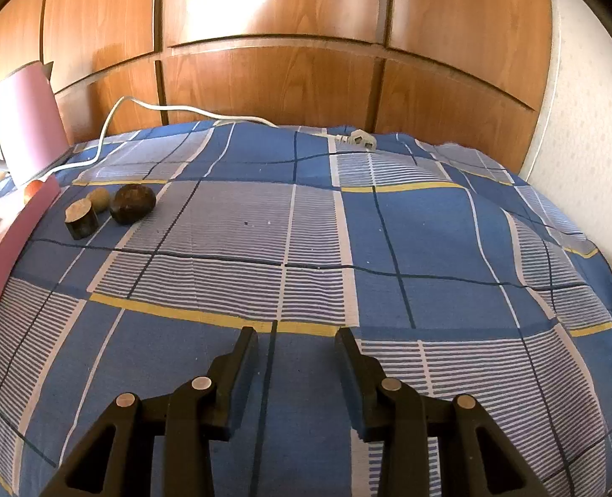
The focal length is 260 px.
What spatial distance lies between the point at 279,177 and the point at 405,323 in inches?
7.19

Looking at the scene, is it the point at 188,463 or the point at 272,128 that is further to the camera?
the point at 272,128

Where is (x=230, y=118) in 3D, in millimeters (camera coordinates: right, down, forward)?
(-115, -206, 357)

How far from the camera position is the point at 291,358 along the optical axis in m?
0.11

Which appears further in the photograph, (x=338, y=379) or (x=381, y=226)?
(x=381, y=226)

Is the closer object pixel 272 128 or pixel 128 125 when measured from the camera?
pixel 272 128

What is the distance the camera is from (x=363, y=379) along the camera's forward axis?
7.7cm

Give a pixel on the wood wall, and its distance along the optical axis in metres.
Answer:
[267,77], 0.364 metres

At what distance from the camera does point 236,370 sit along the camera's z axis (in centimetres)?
8.1

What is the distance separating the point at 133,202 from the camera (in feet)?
0.58

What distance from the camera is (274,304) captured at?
0.14m

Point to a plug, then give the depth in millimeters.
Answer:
(360,138), 311 millimeters

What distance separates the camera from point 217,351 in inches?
4.44

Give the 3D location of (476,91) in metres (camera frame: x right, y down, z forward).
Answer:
(0.320, -0.300, 0.340)

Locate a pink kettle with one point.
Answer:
[27,119]

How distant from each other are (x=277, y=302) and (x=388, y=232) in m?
0.11

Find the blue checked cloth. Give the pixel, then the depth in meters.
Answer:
(385, 233), 0.197 meters

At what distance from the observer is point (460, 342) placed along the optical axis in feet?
0.41

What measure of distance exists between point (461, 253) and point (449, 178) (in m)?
0.17

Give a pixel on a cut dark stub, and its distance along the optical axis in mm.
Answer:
(82, 220), 158 mm

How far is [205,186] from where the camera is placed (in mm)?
233

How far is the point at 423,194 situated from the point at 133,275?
9.75 inches

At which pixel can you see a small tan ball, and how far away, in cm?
(99,199), 18.7 cm
